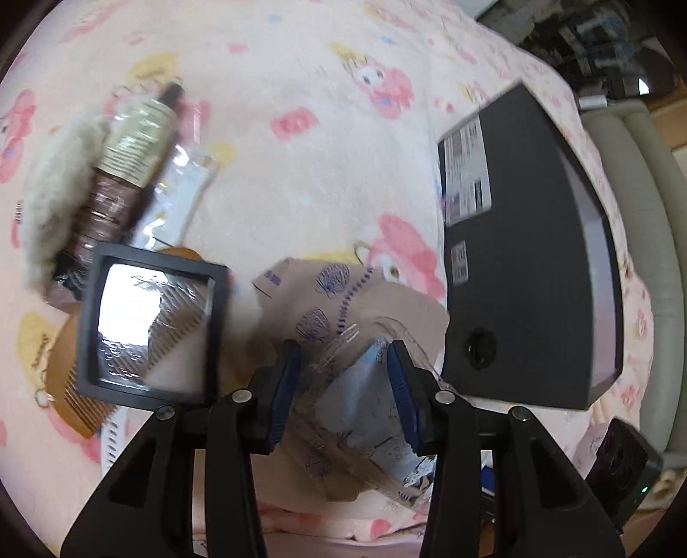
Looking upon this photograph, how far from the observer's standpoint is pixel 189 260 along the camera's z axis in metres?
0.107

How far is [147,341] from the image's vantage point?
93 millimetres

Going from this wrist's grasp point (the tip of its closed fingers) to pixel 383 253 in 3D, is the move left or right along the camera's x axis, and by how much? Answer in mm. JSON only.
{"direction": "right", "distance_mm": 26}

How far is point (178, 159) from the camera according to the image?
11.5cm

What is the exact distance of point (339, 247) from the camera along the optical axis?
0.477 ft

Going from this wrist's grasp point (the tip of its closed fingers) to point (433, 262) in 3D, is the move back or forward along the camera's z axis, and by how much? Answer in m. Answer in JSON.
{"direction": "forward", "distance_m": 0.042}

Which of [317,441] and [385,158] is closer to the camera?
[317,441]

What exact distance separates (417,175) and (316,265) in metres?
0.113

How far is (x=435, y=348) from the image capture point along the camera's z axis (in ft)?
0.501

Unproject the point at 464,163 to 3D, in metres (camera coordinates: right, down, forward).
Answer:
(0.101, -0.096, 0.185)

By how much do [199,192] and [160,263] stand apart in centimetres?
4.5

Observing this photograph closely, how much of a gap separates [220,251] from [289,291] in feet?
0.134

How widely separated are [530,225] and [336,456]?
17.5 cm

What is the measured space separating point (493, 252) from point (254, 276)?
146mm

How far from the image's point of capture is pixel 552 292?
108mm

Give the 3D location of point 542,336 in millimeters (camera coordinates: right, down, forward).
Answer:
(107, 30, 109)

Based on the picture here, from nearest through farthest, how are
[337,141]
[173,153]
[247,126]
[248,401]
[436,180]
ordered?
[248,401] → [173,153] → [247,126] → [337,141] → [436,180]

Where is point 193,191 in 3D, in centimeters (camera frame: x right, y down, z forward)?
(-7.9, -4.8, 12.0)

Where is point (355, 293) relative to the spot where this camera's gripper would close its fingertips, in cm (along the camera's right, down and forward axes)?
(0.8, -2.8, 0.9)

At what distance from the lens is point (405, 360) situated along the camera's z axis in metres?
0.103

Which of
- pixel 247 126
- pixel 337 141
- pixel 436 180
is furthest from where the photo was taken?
pixel 436 180

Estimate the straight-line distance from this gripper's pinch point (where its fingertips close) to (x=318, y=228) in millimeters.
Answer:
65

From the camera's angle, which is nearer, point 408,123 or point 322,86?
point 322,86

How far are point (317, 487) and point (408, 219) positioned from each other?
18.0 cm

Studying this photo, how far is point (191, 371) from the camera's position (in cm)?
10.0

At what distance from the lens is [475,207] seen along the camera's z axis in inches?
6.71

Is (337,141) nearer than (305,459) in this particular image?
No
